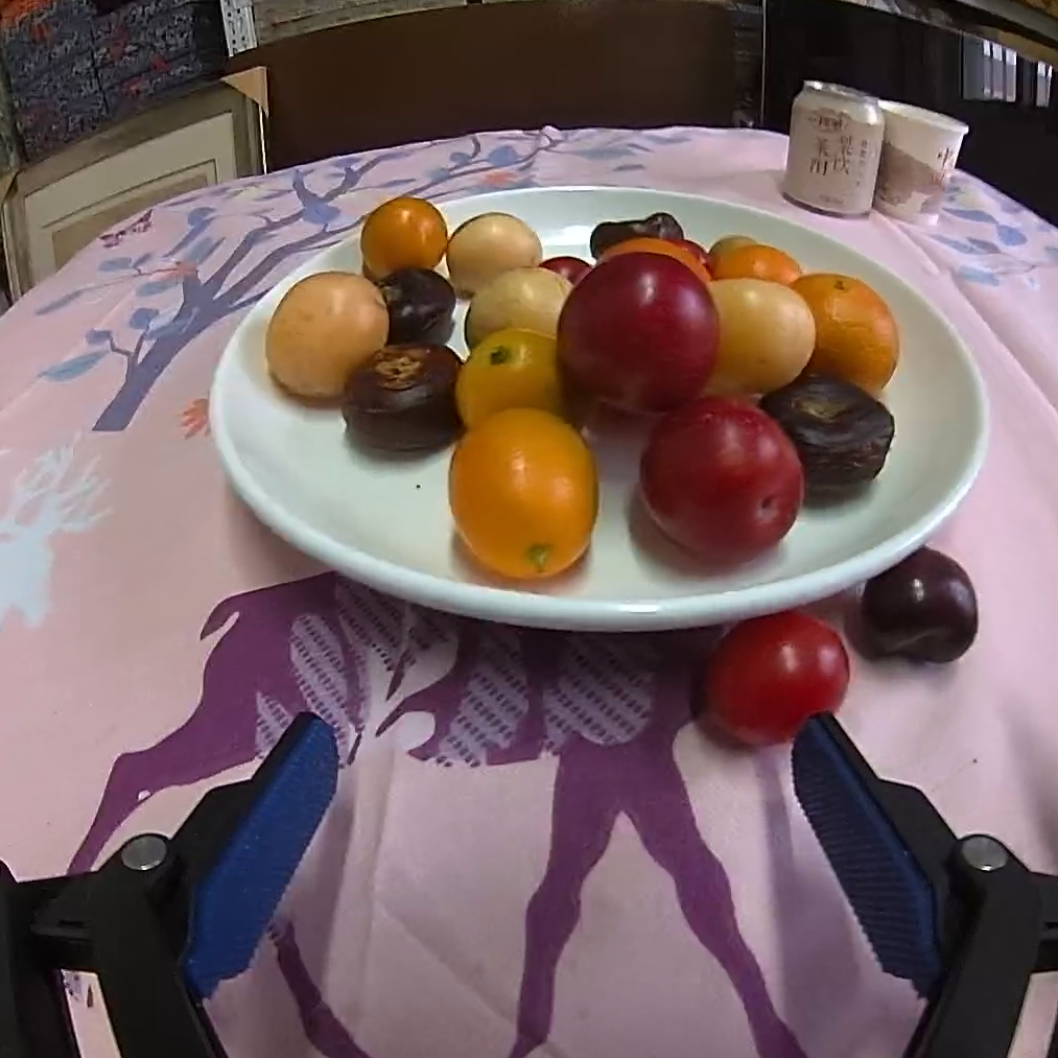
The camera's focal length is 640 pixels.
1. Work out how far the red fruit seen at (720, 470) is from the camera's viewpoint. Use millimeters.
136 mm.
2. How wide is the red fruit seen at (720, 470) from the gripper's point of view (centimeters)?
3.6 cm.
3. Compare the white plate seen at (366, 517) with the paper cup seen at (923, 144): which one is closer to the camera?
The white plate.
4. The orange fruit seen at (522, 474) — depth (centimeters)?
13.7 cm.
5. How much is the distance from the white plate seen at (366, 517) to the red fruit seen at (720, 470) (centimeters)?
9.5 cm.
